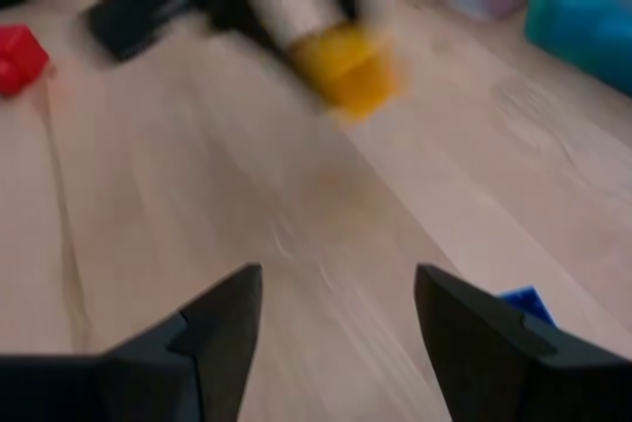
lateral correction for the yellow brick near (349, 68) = right
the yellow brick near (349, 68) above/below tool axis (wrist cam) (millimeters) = up by 56
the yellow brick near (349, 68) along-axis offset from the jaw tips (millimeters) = 90
